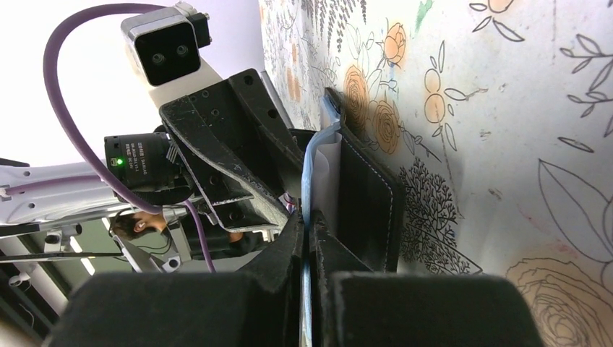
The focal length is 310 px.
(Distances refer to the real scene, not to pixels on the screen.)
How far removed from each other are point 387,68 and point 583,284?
10.9 centimetres

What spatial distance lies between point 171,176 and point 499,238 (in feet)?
0.89

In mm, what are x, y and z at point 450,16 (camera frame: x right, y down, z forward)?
(46, -52, 100)

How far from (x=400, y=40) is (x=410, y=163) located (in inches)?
2.07

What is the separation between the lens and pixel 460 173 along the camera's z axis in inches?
4.27

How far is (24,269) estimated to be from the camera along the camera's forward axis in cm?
274.2

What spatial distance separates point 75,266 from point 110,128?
3.08 m

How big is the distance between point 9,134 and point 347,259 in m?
0.84

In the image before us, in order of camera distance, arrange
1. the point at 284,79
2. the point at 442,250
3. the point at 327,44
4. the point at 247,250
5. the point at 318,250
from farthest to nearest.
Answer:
the point at 247,250
the point at 284,79
the point at 327,44
the point at 442,250
the point at 318,250

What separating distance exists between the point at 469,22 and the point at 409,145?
5.6 centimetres

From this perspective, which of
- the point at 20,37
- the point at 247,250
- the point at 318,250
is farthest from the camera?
the point at 247,250

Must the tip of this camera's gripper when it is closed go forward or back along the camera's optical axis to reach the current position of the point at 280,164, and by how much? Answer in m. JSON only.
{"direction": "forward", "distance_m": 0.075}

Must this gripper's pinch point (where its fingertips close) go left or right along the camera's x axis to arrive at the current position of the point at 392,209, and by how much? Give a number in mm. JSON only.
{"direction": "right", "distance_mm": 36}

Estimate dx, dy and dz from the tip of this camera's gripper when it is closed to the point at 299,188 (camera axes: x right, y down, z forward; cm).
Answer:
(-0.6, -1.1, 6.4)

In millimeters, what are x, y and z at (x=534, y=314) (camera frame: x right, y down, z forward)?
(64, 39, 88)

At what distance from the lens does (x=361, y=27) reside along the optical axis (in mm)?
166

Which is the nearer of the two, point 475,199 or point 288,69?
point 475,199

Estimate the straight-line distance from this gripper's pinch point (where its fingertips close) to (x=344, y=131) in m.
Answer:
0.05

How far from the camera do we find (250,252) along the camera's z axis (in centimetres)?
169.2

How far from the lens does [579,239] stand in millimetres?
72

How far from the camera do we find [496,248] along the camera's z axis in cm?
9.8

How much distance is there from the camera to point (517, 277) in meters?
0.09

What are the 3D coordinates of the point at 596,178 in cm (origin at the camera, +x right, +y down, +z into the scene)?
(6.2, 0.0, 6.6)

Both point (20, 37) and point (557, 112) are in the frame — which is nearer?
point (557, 112)

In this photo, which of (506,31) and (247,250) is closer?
(506,31)

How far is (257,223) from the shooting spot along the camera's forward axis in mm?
217

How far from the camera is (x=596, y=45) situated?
0.204 ft
